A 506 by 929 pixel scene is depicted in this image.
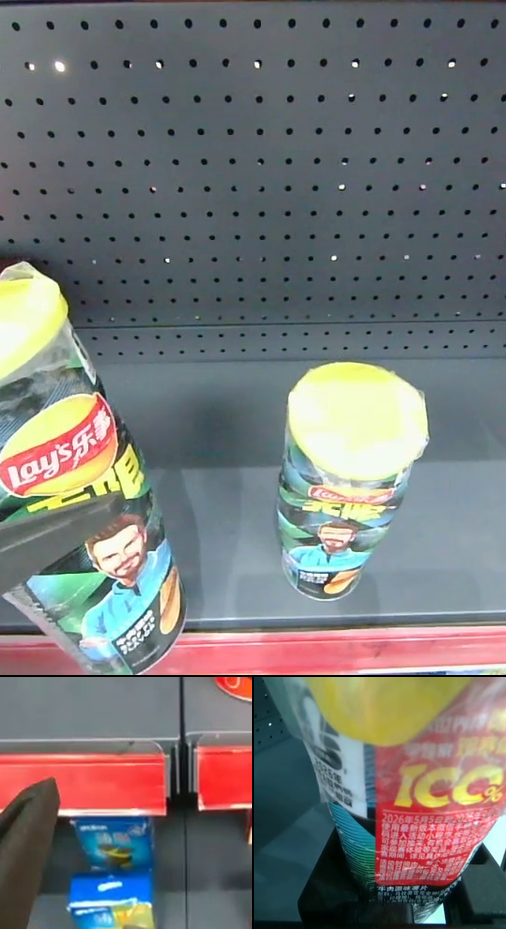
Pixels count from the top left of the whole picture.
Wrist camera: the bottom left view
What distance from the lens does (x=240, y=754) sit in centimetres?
28.0

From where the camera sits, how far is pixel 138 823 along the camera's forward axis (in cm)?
55.2

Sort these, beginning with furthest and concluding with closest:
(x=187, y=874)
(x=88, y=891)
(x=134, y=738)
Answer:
(x=187, y=874) > (x=88, y=891) > (x=134, y=738)

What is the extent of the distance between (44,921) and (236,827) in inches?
12.77

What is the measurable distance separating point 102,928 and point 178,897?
0.126 meters

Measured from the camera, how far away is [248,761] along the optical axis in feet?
0.919

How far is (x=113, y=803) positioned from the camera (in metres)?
0.303

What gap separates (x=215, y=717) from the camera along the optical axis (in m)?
0.286

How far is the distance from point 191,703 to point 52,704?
9.4 centimetres

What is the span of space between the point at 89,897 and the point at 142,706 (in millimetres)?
308

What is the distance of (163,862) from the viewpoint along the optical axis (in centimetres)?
67.5

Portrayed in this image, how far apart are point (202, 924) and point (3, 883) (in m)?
0.558

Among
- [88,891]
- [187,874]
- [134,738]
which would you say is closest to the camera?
[134,738]

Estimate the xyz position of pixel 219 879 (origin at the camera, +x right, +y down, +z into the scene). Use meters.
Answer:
(0.142, 0.116, 0.644)

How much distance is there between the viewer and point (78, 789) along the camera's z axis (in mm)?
300

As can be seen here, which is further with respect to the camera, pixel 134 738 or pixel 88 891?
pixel 88 891

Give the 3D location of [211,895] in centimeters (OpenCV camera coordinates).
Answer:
(12.8, 13.7, 63.1)

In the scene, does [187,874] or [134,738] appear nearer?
[134,738]

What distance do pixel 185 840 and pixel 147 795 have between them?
40.9 centimetres

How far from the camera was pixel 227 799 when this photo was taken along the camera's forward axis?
11.39 inches

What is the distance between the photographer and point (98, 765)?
295mm

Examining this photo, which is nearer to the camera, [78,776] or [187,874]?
[78,776]

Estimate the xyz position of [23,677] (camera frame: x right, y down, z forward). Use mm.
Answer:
(-71, -89, 323)
